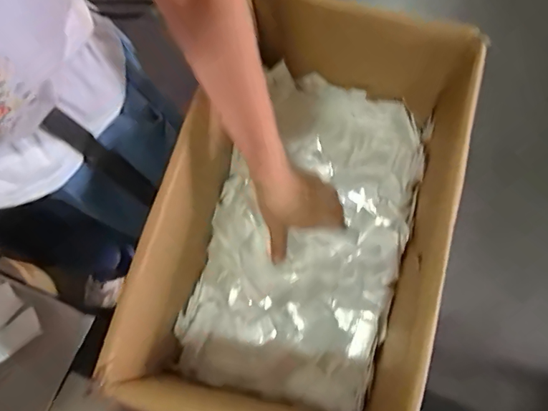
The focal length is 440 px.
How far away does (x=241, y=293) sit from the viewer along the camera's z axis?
61.9 cm

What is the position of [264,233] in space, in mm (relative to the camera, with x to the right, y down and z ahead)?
(-13, 43, 652)

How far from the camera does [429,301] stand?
440 mm

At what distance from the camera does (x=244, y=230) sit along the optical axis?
644mm

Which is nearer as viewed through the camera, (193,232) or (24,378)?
(24,378)

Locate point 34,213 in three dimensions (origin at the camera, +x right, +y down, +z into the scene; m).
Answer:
(-0.327, 0.012, 0.622)

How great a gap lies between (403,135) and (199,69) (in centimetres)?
37.4

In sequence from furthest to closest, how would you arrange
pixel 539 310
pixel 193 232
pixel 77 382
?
1. pixel 539 310
2. pixel 193 232
3. pixel 77 382

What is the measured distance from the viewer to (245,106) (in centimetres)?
43.7

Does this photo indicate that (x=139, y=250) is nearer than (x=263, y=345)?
Yes

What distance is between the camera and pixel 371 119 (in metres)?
0.71

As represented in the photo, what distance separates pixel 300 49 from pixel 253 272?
0.58m

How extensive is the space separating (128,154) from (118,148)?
0.066ft

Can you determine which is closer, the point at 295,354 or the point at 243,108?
the point at 243,108

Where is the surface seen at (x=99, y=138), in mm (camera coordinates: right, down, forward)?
(-186, -71, 483)

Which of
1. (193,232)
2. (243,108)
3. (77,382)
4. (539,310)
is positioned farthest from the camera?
(539,310)

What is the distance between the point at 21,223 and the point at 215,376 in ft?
1.10

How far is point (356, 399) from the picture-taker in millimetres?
603

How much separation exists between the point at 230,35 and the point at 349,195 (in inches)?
13.29

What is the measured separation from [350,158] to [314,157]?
5.6cm

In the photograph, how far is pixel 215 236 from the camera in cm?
62.9

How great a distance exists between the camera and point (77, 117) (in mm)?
447

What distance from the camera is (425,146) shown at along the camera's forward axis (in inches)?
25.80
